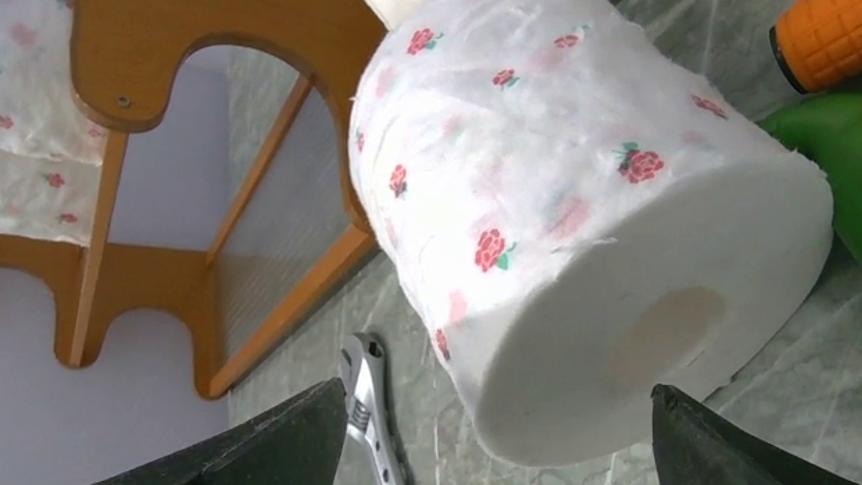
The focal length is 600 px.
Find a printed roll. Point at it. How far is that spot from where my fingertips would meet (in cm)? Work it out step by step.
Where the fingertips would meet: at (494, 395), depth: about 14.9 cm
Printed roll: at (586, 225), depth: about 12.0 cm
Ahead = object depth - fingertip depth = 12.0 - 14.9 = -2.9 cm
Right of the fingertips: about 1.9 cm
Down from the fingertips: about -3.7 cm
Distance = sqrt(ahead^2 + right^2 + down^2) = sqrt((-2.9)^2 + 1.9^2 + (-3.7)^2) = 5.1 cm
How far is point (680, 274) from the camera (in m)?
0.138
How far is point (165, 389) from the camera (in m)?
0.732
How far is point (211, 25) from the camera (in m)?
0.334
